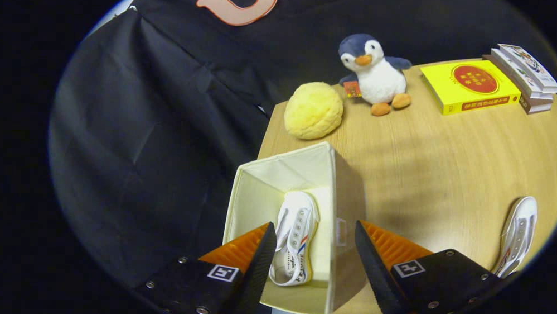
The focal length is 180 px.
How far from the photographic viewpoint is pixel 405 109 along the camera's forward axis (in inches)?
13.56

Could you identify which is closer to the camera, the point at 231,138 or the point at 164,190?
the point at 164,190

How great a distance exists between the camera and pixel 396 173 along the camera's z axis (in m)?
0.298

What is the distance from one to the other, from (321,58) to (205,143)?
0.694 meters

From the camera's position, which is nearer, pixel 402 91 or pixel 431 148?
pixel 431 148

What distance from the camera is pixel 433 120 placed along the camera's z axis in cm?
28.5

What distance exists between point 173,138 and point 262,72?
53.1 cm

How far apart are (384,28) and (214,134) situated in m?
0.911

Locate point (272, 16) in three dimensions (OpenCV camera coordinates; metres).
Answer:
(-0.052, -0.546, 0.450)

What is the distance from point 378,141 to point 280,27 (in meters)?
0.553

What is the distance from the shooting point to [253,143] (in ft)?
3.418

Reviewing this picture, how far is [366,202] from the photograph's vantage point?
31.0cm

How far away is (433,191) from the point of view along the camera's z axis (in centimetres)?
23.2

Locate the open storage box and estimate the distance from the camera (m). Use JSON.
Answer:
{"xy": [348, 189], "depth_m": 0.241}

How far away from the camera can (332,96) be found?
393 mm

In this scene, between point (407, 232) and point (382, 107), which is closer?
point (407, 232)

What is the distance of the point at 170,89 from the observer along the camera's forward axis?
716mm

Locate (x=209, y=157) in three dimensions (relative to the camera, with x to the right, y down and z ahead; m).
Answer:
(-0.355, 0.004, 0.890)
